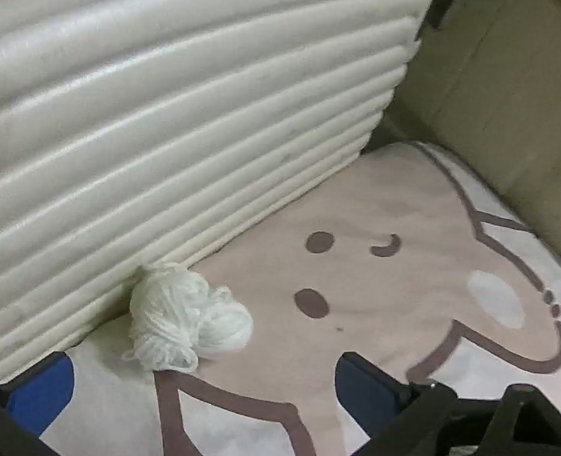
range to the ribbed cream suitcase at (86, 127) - 13.6 cm
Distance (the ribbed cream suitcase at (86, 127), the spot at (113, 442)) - 16.2 cm
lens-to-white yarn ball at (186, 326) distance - 21.6 cm
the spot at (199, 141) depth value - 19.4 cm
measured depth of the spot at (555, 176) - 37.4 cm
